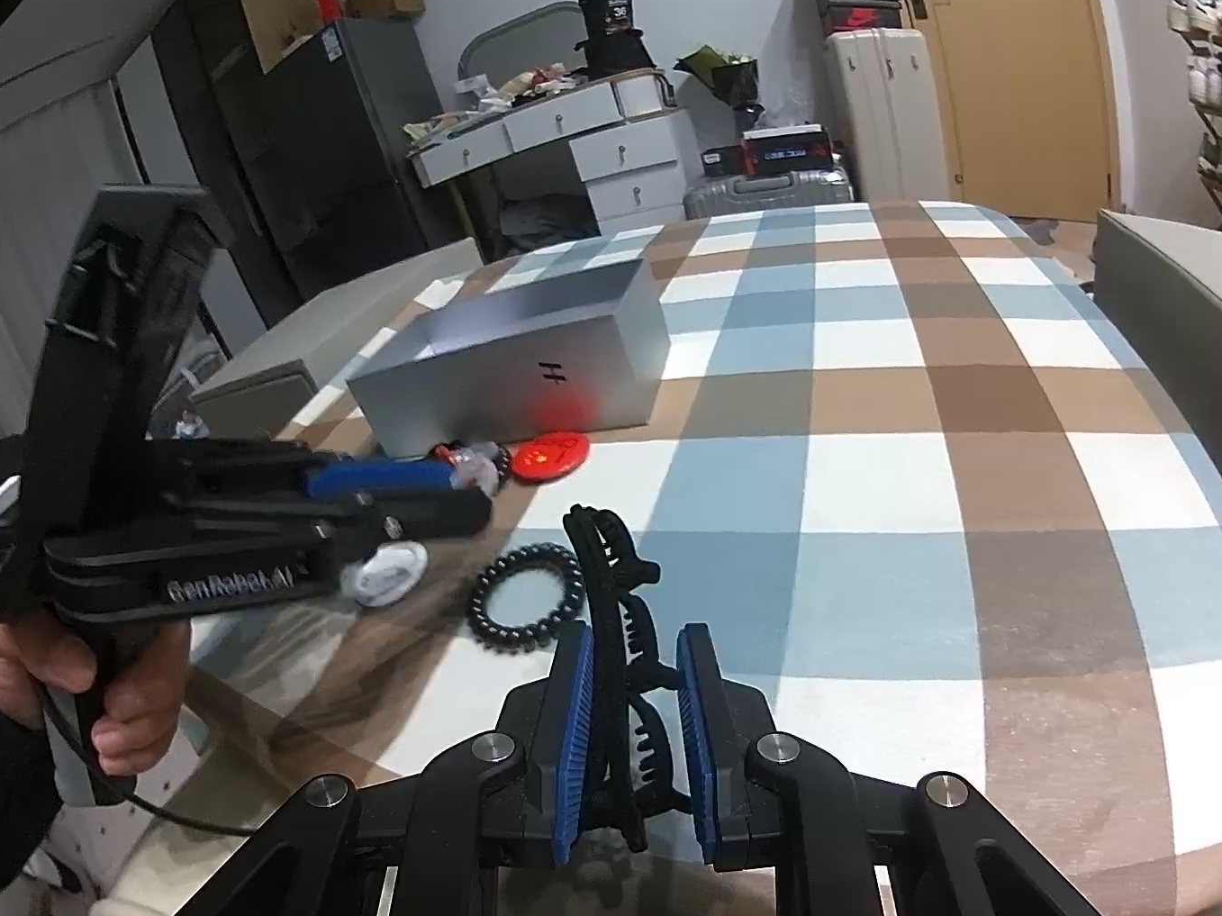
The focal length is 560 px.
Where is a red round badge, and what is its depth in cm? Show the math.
Position in the image: (543, 459)
Opposite edges: (512, 460), (588, 452)
Size in the image = √((588 − 512)² + (460 − 452)²) = 76 px
Physical size ≈ 4.0 cm
Depth = focal length × physical size ÷ size in the image = 560 × 4.0 ÷ 76 = 29.5 cm
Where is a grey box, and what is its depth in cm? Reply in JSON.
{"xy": [574, 349], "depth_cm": 26.6}
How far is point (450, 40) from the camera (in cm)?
164.3
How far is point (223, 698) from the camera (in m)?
0.209
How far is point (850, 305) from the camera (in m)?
0.340
